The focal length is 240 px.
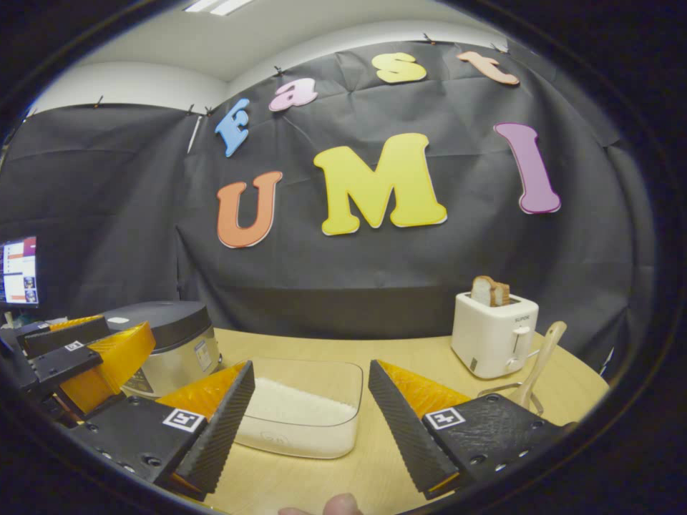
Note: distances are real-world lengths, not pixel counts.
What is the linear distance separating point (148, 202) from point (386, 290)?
1223 mm

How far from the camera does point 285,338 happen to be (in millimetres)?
746

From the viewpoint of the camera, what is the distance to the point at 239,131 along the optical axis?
0.944 m

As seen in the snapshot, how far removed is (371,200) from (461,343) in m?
0.510

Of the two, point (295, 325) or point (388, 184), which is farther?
point (295, 325)

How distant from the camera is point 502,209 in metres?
0.524

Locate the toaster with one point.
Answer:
(493,332)

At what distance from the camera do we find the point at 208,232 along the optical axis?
97.2cm

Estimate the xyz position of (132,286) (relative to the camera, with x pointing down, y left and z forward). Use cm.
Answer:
(13.5, 102.9, 80.6)

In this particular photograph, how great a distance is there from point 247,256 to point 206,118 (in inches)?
43.33

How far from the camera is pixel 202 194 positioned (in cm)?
100.2

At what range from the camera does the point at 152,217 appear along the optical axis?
0.911 meters

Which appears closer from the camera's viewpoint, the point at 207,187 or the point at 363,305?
the point at 363,305

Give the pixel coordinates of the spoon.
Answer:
(538, 365)

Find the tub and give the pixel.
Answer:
(300, 415)

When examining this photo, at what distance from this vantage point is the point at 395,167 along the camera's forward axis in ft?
2.149

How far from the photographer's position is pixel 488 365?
352 millimetres

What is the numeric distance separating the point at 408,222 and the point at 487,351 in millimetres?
432

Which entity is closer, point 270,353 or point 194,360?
point 194,360

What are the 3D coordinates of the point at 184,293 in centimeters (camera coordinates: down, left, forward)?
(20.9, 86.6, 106.4)
